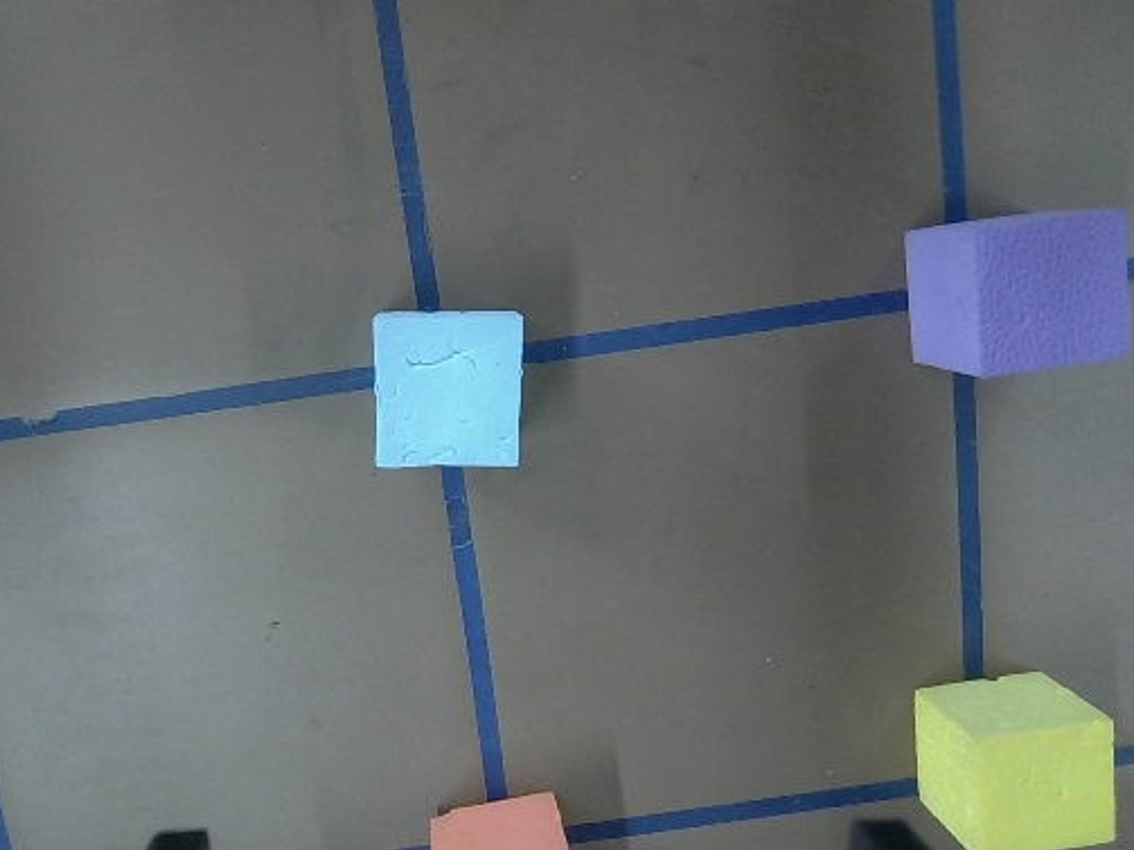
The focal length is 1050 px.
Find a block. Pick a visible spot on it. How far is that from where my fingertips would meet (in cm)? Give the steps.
Where the fingertips would meet: at (523, 848), depth ≈ 16.0 cm
Block: at (1015, 751), depth ≈ 44.9 cm
Ahead = object depth - fingertip depth = 44.9 - 16.0 = 28.9 cm
Right of the fingertips ≈ 23.3 cm
Down from the fingertips ≈ 6.3 cm
Straight-line distance = √(ahead² + right² + down²) = √(28.9² + 23.3² + 6.3²) = 37.7 cm
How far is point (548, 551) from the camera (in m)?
0.490
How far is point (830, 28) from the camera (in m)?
0.447
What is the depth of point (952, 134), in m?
0.457
